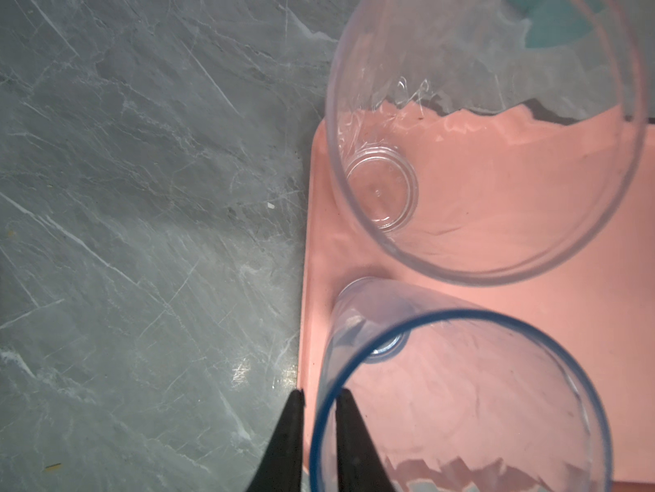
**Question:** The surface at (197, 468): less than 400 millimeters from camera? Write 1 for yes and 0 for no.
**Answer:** 1

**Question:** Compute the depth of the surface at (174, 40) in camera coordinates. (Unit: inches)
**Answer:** 8.0 inches.

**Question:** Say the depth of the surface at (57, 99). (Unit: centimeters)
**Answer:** 20.3 centimeters.

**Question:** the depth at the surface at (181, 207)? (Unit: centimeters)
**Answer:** 20.9 centimeters.

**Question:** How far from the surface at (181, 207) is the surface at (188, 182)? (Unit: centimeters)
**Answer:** 1.9 centimeters.

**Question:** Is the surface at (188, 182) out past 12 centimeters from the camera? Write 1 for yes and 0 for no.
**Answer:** 1

